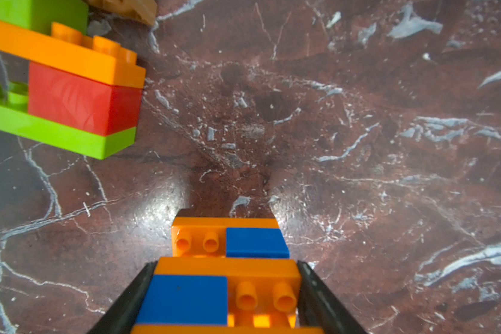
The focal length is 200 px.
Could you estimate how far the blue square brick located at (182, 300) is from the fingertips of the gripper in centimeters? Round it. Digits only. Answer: 3
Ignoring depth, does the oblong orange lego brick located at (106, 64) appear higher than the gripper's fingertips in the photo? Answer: yes
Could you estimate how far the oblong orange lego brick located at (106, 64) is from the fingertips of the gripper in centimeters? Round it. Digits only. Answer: 10
